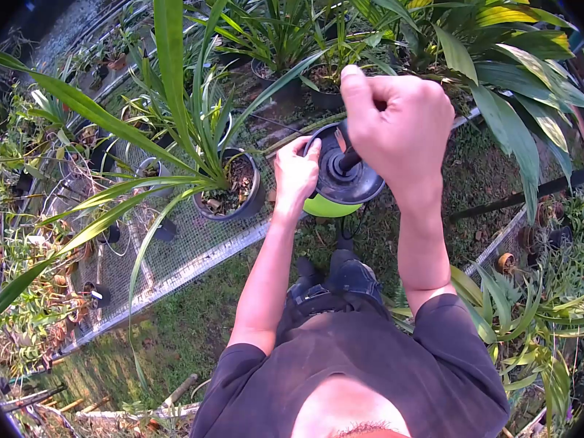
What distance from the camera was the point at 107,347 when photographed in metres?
1.23

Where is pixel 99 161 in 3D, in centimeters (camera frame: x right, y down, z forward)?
(-62.1, -19.0, 51.0)

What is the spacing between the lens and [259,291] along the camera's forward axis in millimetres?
356

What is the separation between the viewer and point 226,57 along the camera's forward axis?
2.670 ft

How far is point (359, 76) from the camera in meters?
0.13

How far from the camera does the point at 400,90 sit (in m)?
0.12

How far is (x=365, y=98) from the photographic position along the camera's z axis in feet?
0.43

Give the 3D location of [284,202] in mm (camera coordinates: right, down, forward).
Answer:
(-12, -24, 342)

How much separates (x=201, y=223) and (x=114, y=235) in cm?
46.1

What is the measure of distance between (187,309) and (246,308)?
1.33 meters

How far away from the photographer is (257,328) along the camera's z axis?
36.0 cm

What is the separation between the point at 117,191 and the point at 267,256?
24.6 centimetres

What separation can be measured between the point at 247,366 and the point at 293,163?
31.0cm

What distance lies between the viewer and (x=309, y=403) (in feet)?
0.58

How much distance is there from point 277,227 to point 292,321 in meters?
0.27

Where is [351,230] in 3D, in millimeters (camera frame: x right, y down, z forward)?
(366, 73, 1361)

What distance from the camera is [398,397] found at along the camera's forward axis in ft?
0.51
